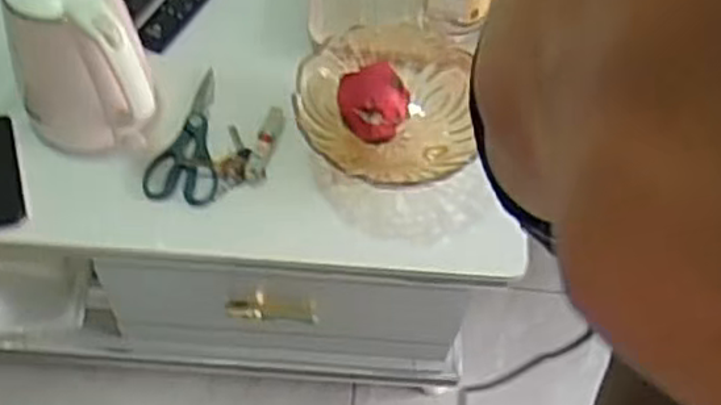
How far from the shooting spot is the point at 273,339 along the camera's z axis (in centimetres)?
128.5

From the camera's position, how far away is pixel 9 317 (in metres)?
1.246

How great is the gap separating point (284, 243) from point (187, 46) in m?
0.312

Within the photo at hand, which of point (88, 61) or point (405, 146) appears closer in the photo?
point (88, 61)

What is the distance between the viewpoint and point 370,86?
39.71 inches

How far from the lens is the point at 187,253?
3.281 feet

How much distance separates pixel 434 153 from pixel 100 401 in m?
0.694

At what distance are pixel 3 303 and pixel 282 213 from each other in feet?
1.598

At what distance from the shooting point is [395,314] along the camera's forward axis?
125.5cm

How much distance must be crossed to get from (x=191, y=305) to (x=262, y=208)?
0.897 feet

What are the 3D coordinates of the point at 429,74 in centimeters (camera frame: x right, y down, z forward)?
(8.6, -15.9, 110.9)

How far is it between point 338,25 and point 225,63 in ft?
0.560

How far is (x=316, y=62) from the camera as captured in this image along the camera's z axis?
1038mm

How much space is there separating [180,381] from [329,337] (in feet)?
0.910

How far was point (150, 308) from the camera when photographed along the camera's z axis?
123.2cm

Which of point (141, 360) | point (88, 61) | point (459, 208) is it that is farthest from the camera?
point (141, 360)

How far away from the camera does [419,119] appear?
107.1cm

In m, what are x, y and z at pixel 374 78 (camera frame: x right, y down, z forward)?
(0.015, -0.140, 1.010)

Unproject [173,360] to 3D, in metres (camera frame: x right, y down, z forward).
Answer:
(-0.288, 0.244, 1.324)

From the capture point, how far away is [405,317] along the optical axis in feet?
4.132

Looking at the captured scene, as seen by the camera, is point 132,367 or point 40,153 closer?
point 40,153

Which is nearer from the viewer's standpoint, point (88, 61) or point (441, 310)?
point (88, 61)

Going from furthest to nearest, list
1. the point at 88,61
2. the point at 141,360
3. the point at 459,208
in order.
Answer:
1. the point at 141,360
2. the point at 459,208
3. the point at 88,61
